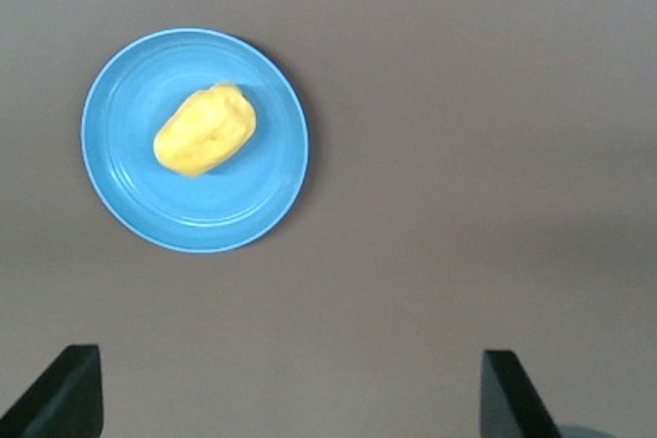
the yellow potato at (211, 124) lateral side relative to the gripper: left
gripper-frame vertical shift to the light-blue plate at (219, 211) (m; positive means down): 0.066
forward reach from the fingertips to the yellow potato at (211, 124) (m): 0.365
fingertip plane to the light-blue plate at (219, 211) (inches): 16.5
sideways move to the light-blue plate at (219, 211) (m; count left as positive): 0.094
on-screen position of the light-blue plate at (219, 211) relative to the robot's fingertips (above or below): above
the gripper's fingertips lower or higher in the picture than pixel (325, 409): higher
